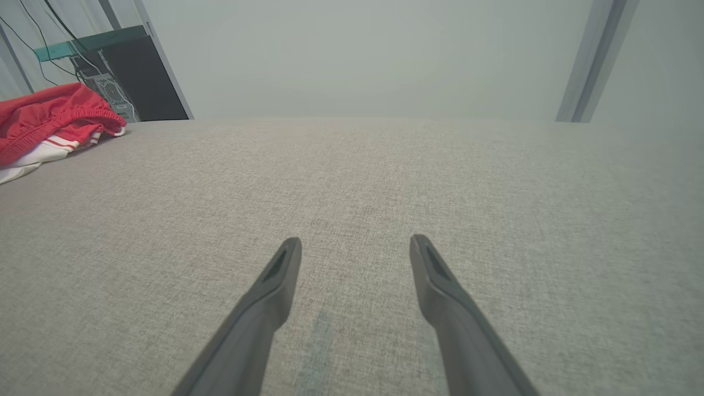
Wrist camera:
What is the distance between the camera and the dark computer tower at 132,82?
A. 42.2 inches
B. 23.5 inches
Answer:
A
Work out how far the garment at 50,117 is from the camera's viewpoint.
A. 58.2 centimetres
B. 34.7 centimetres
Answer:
B
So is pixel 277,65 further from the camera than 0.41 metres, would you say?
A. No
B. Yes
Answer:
B
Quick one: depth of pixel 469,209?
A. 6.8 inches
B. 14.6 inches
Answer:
A
